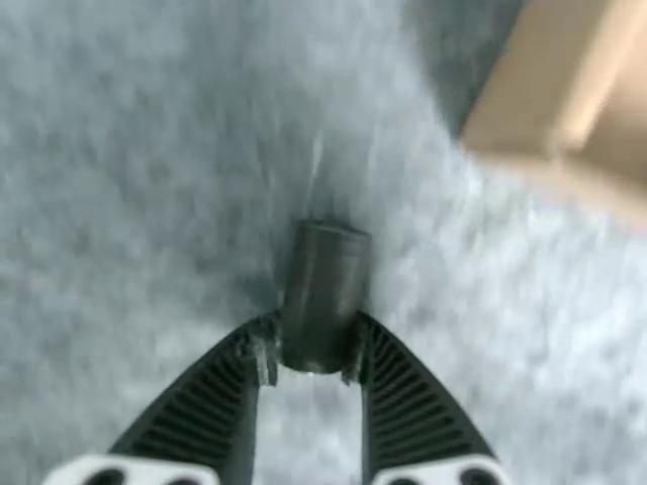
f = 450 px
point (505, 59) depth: 9.9 centimeters
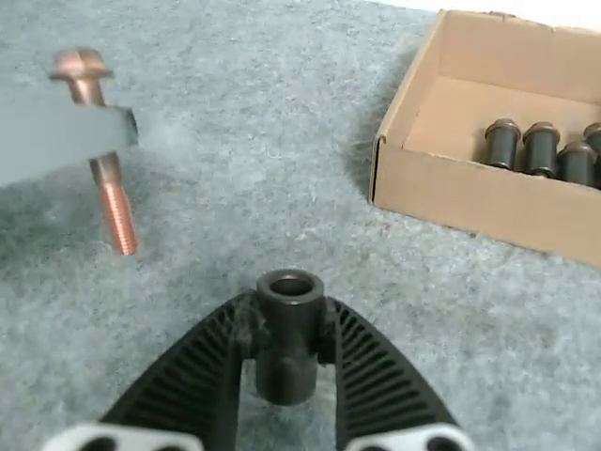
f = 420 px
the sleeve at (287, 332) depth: 10.9 centimeters
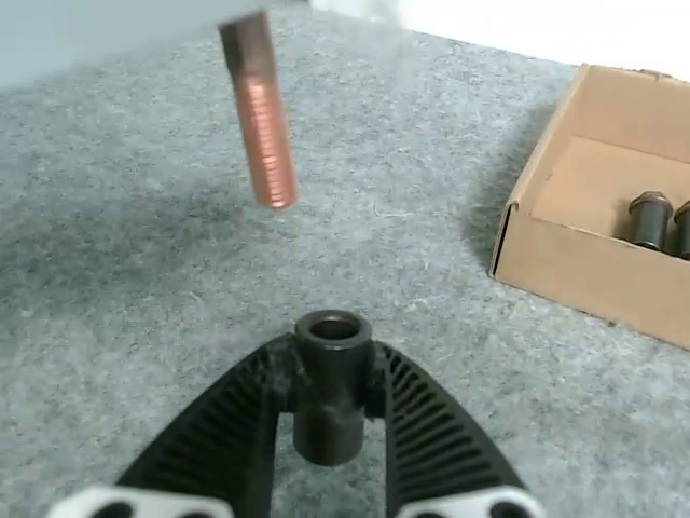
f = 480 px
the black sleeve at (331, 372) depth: 10.8 centimeters
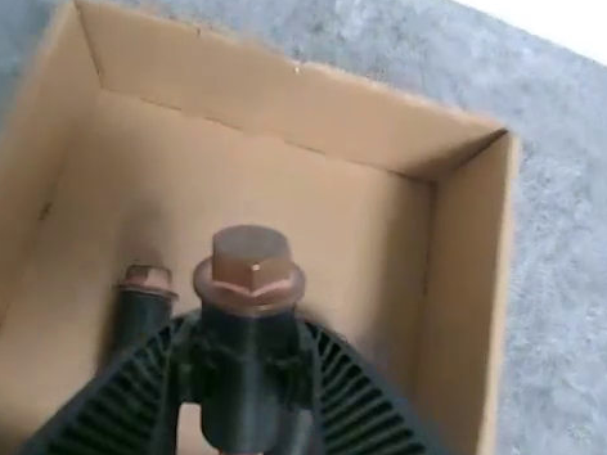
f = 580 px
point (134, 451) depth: 8.6 centimeters
